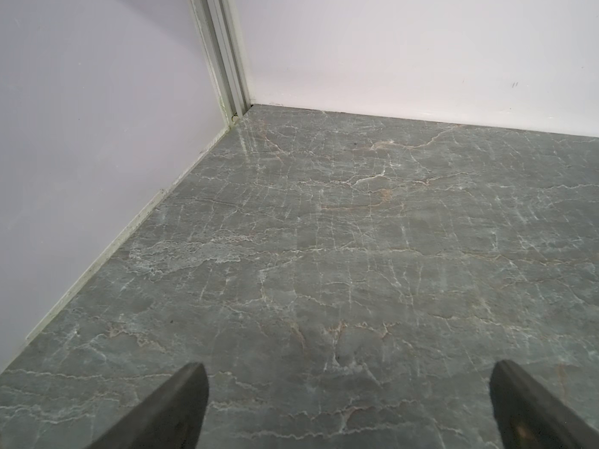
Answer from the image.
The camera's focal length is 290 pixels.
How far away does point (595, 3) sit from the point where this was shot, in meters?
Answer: I'd say 0.260 m.
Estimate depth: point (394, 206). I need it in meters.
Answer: It's about 0.271 m away.
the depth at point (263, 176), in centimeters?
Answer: Roughly 32.8 cm.
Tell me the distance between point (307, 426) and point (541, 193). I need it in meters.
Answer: Around 0.287 m.
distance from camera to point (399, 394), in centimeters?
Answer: The camera is 16.8 cm from point (399, 394).
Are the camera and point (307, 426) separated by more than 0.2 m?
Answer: Nope.
